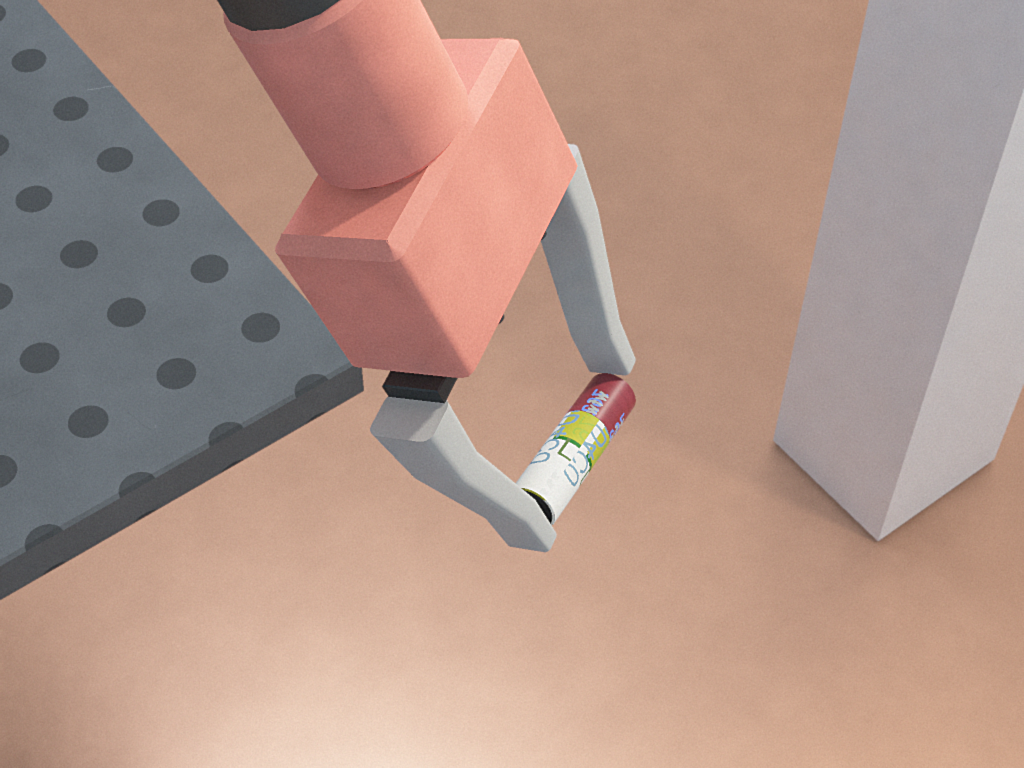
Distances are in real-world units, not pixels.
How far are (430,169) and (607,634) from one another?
143.6 cm

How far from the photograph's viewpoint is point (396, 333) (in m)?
0.513

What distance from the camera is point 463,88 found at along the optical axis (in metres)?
0.502

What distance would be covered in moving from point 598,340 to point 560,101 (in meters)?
1.800

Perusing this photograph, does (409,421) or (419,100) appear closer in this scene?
(419,100)

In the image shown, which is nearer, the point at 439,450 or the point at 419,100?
the point at 419,100

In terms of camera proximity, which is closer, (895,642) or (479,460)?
(479,460)

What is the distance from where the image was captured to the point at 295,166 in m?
2.304

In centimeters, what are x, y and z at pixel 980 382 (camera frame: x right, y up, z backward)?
(48.0, 0.2, -182.8)

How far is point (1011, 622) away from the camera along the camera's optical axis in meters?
1.904

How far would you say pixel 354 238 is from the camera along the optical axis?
489 mm

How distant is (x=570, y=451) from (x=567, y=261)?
64mm

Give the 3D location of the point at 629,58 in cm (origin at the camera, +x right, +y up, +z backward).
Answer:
(16.0, 44.4, -243.6)

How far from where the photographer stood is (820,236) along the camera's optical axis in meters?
1.764

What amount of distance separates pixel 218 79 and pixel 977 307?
1.151 m

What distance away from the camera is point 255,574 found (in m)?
1.930

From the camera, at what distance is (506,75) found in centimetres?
51.9
